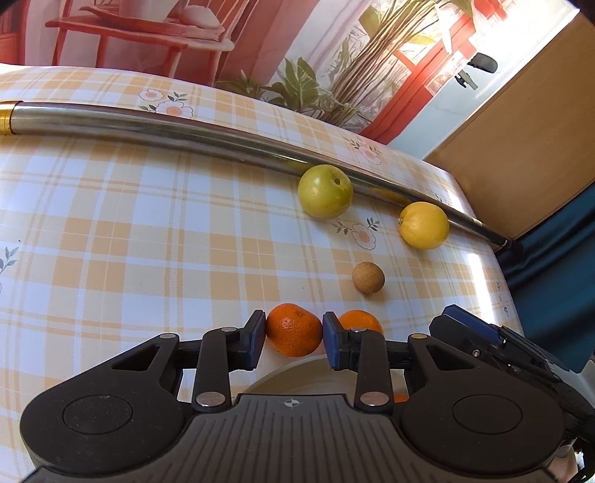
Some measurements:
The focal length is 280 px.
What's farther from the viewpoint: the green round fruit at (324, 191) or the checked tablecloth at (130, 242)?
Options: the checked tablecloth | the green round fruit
the green round fruit
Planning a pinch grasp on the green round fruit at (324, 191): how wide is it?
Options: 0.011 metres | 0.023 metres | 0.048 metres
0.048 metres
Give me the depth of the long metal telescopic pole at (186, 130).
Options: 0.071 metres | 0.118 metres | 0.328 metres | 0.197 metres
0.197 metres
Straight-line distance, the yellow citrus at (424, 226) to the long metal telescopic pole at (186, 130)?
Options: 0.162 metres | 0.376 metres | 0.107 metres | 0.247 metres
0.247 metres
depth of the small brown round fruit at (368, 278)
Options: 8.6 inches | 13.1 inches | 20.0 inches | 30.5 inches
8.6 inches
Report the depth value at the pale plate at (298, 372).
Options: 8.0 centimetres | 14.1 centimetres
14.1 centimetres
